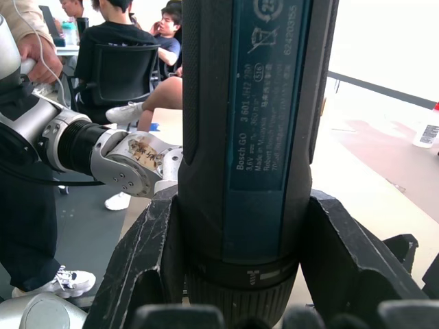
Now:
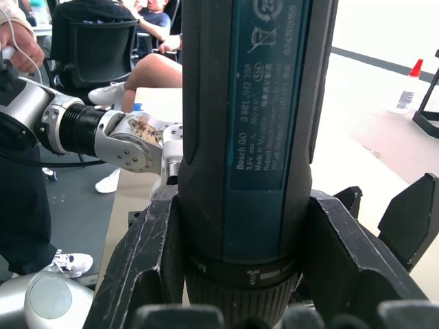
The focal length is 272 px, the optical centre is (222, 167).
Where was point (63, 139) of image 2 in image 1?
moved
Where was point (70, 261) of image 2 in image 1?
[73, 279]
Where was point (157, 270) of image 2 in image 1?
on the gripper
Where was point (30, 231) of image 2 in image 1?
[36, 245]
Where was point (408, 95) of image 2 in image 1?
[433, 129]
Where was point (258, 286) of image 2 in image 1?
on the gripper
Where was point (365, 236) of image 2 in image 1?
on the gripper
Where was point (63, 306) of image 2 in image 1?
out of view
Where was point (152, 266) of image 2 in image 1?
on the gripper
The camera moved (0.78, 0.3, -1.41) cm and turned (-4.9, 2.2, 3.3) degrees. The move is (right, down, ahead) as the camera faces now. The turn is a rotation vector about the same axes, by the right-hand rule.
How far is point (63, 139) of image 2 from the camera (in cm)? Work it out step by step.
In image 1: it moved, so can't triangulate
Depth: about 28.1 cm
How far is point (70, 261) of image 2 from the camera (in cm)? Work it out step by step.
In image 1: (73, 279)
Lens distortion: small
With the camera's turn undone = (73, 279) rotated by (4.9, -2.2, -3.3) degrees = (70, 263)
Shift in y = 263 - 261 = 2 px, too small to triangulate
Depth: about 97.3 cm
